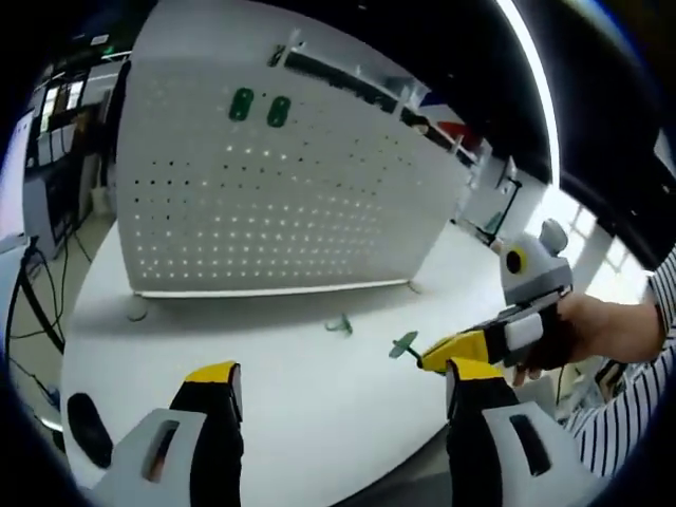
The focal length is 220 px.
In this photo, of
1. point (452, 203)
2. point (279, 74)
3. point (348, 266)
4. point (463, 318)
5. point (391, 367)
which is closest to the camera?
point (279, 74)

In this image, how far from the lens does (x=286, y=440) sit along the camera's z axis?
0.207m

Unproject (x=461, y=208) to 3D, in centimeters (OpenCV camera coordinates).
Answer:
(248.2, -103.8, 409.5)

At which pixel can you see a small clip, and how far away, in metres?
[345, 325], 0.421 metres

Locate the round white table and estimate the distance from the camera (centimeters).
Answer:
(296, 391), 27.7 centimeters

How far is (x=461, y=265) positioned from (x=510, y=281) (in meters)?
0.909

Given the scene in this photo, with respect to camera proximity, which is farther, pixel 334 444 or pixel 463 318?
pixel 463 318

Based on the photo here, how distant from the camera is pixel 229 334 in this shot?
0.312 metres

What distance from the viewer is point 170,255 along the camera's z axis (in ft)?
0.900

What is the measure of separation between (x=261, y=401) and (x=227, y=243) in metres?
0.239

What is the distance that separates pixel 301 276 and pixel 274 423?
0.915 ft

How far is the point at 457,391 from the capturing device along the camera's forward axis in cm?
7.1

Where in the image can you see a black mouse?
(86,428)

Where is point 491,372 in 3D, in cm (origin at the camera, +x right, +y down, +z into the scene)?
(6.9, 5.2, 7.5)

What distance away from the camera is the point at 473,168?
3737 millimetres

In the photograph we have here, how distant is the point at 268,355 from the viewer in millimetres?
311

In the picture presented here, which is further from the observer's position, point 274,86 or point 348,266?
point 348,266

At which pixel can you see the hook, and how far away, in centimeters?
(405, 344), 14.7 centimeters

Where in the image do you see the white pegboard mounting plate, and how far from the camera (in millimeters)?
[264, 190], 299 millimeters

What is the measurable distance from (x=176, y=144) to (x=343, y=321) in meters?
0.411

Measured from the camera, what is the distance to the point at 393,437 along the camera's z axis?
0.248 m

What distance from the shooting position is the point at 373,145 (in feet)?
1.089
